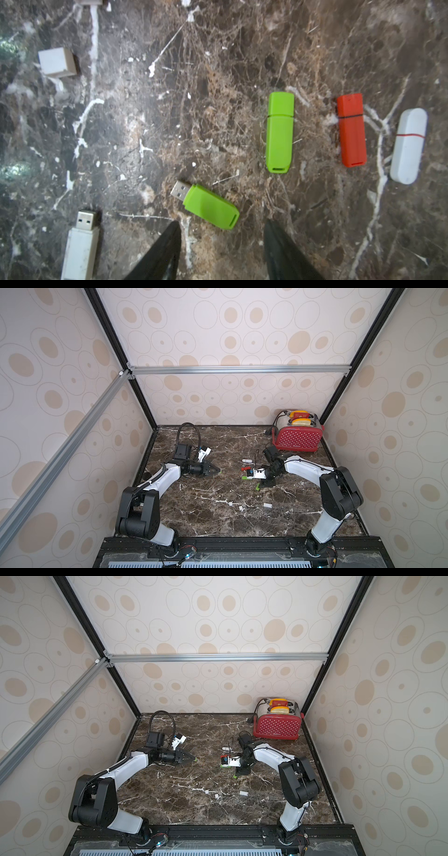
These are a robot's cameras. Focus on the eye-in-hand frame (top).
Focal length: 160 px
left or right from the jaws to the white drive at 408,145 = right
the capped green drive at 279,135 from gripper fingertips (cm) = 7.3
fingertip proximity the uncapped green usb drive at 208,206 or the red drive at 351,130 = uncapped green usb drive
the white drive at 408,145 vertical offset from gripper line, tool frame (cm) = 2.5 up
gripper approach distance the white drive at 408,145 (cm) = 5.3
